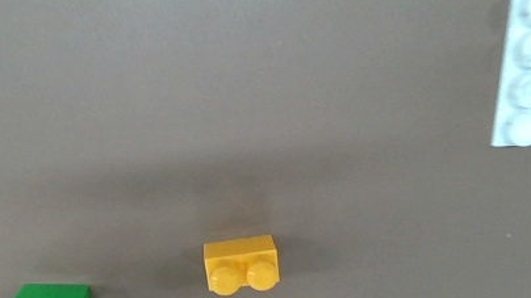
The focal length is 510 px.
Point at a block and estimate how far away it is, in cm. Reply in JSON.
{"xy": [237, 263], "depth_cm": 43.6}
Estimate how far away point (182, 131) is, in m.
0.44
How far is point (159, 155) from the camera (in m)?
0.44
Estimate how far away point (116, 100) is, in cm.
42.8
